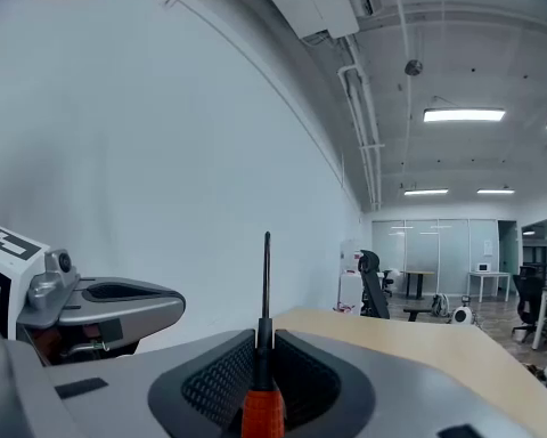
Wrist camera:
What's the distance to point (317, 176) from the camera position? 155.1 centimetres
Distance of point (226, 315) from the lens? 55.9 centimetres
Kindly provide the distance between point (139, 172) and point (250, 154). 48.7 centimetres
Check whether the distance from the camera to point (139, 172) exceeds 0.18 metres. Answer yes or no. yes
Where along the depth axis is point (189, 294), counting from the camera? 45.7 centimetres
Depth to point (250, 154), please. 77.0 centimetres
